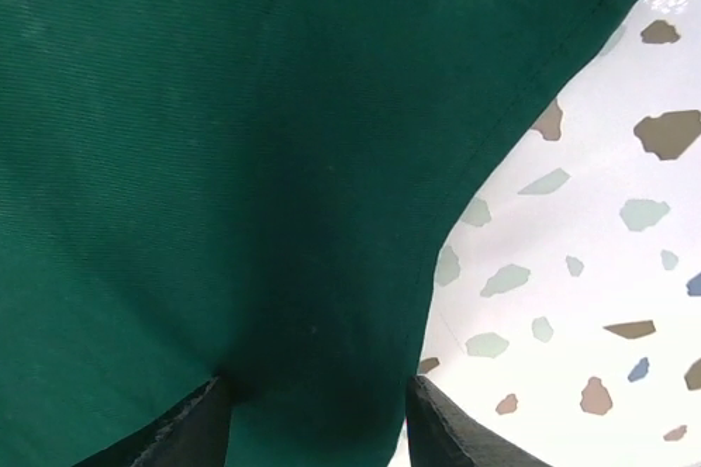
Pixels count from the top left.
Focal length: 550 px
**Give the horizontal offset in the image from the fingertips to the green cloth at (179, 166). I need it in cm.**
left 2.8

**How far must you still advance to be level with the green cloth at (179, 166) in cm?**
1.9

